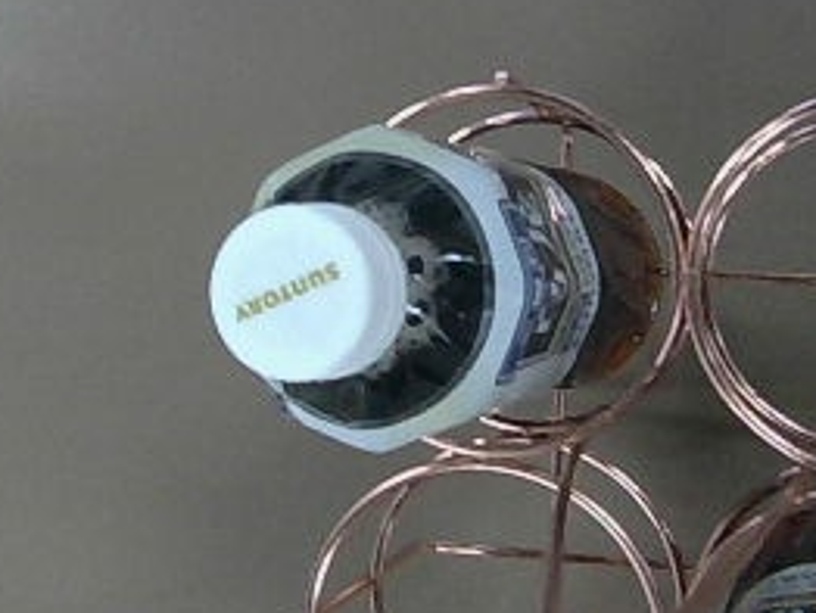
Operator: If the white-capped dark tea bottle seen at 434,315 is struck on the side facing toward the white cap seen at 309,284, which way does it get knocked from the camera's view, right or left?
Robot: Right.
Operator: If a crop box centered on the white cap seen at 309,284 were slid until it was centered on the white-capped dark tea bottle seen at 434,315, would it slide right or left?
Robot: Right.
